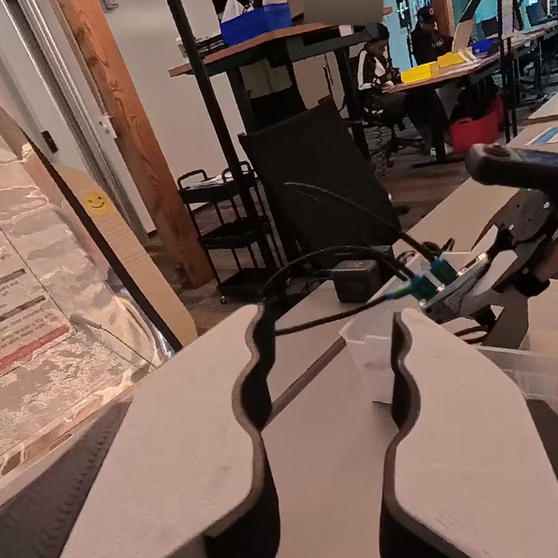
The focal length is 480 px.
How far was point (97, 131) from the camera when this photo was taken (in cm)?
479.1

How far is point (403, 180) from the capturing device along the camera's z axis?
4.392 meters

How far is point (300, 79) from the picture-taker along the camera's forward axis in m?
4.975

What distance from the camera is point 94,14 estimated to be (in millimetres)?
2954

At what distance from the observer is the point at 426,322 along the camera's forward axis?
0.370 ft

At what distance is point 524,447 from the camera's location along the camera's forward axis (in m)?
0.074

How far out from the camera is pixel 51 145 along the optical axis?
160.66 inches

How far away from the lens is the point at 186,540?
0.065m
